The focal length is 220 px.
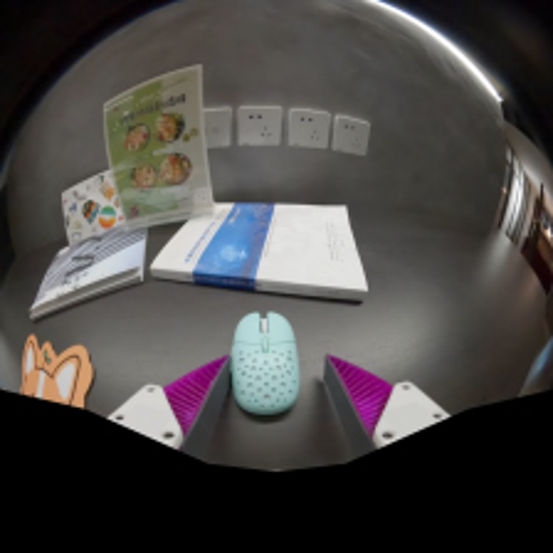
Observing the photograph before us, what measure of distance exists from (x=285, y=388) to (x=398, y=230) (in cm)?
45.4

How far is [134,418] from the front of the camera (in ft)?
0.206

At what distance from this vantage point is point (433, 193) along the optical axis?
1.598ft

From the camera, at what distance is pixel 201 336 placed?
21.8cm

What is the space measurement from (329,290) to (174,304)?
0.196 metres

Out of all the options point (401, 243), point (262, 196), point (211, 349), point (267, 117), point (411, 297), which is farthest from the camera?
point (262, 196)

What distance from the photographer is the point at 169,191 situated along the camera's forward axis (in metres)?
0.352

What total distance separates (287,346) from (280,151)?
39.9 cm

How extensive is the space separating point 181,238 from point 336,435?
342 millimetres

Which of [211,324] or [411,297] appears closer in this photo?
[211,324]

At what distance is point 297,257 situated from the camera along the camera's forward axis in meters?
0.296

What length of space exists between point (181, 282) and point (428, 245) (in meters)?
0.504

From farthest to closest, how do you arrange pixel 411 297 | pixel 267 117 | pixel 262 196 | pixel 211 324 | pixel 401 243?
pixel 262 196 > pixel 401 243 > pixel 267 117 > pixel 411 297 > pixel 211 324

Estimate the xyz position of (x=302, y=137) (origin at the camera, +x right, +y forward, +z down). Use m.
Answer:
(0.053, 0.384, -0.292)

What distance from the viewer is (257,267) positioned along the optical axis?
0.907 ft

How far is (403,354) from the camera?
0.206 m

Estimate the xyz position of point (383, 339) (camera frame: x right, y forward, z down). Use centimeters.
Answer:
(12.5, 22.3, 7.4)

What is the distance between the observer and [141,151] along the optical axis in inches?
11.30

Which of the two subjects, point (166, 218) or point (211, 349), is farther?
point (166, 218)

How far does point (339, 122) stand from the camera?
36.2cm

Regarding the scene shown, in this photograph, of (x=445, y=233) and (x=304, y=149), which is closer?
(x=304, y=149)

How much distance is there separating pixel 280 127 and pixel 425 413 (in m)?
0.478

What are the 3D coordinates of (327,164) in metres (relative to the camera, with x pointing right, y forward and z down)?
(0.113, 0.430, -0.251)
